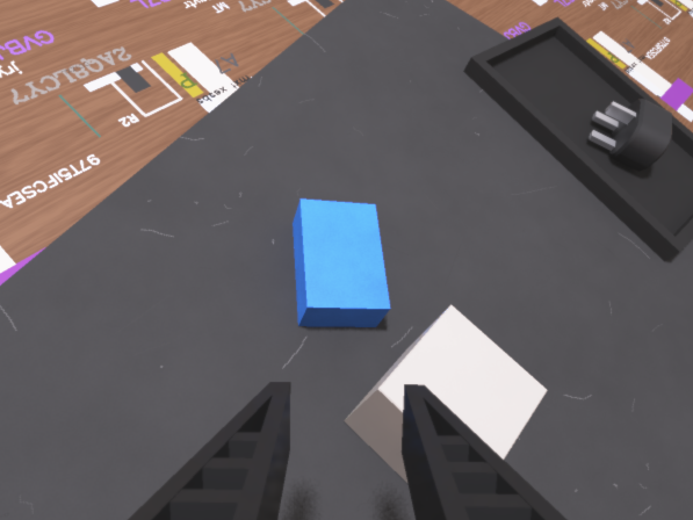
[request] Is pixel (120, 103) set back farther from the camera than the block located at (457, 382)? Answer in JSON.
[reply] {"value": true}
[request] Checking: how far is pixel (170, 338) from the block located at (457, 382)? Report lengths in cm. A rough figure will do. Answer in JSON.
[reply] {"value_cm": 13}
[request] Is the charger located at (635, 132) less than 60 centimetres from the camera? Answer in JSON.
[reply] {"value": true}
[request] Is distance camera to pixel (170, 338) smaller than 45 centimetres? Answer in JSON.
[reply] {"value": true}
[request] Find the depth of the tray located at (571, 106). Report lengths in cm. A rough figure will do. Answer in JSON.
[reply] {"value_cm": 40}
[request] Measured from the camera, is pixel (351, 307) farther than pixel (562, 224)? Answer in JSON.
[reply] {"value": false}
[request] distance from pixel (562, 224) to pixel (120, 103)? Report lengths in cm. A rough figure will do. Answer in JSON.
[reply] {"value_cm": 27}
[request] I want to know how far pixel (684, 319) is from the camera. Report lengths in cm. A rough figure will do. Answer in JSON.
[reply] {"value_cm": 32}
